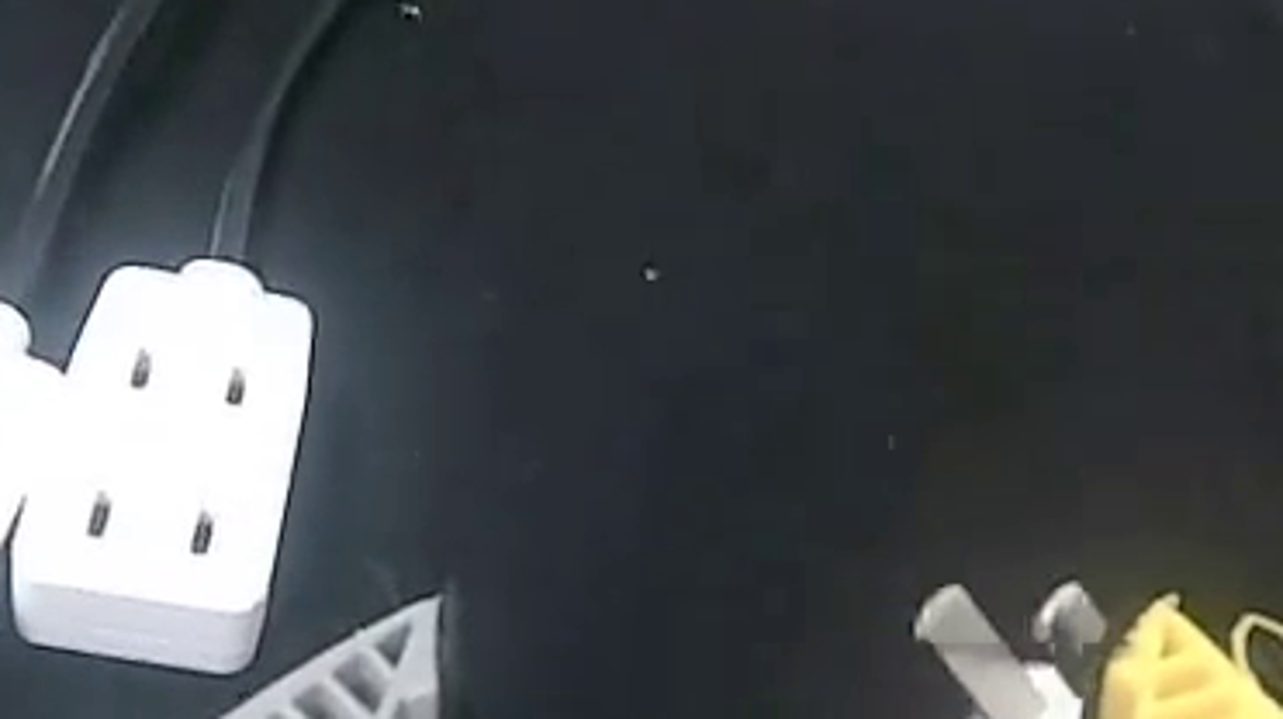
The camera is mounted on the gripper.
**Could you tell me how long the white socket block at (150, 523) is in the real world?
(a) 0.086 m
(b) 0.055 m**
(b)

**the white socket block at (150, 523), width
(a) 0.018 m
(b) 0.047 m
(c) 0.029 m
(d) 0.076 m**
(c)

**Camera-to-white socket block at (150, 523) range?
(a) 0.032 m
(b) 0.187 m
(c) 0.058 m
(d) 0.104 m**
(b)

